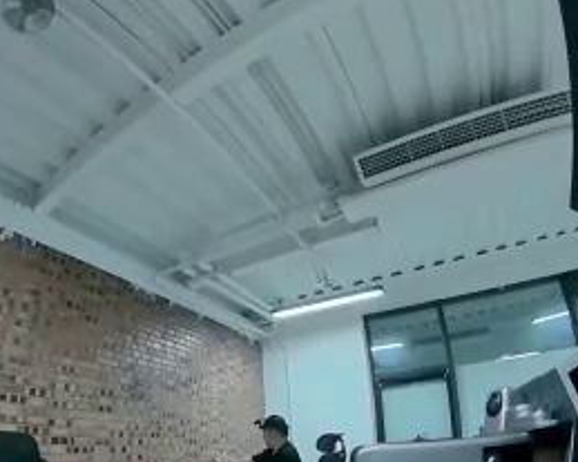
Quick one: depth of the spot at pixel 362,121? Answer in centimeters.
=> ~286.5 cm
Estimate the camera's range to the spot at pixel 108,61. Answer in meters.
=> ~2.014 m
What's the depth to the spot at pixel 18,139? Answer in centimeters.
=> ~218.6 cm
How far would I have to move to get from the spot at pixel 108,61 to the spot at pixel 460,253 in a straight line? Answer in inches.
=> ~185.7 in
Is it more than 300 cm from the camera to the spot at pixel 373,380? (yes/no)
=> yes
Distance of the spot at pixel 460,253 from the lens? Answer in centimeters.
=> ~490.1 cm
